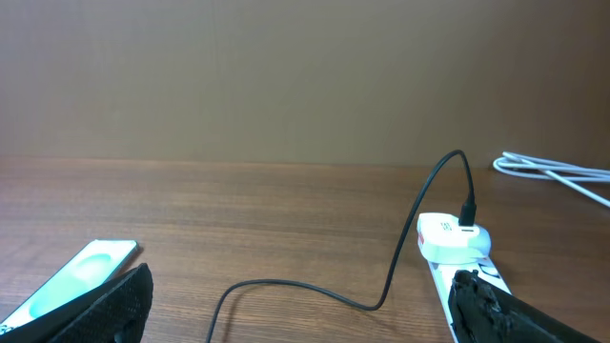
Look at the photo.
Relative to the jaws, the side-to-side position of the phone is 246 millimeters to the left.
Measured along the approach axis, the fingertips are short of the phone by 224 millimeters.
